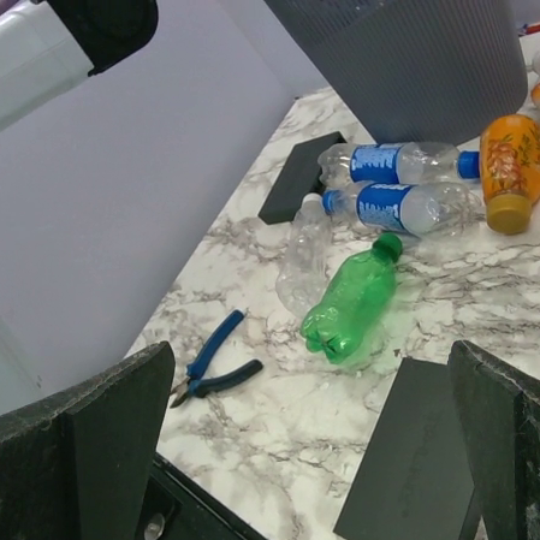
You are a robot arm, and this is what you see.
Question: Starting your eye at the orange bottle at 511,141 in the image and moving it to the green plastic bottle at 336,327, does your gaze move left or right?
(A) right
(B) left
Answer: (B)

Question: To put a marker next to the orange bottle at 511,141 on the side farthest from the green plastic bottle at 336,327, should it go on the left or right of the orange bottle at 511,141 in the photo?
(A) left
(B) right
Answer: (B)

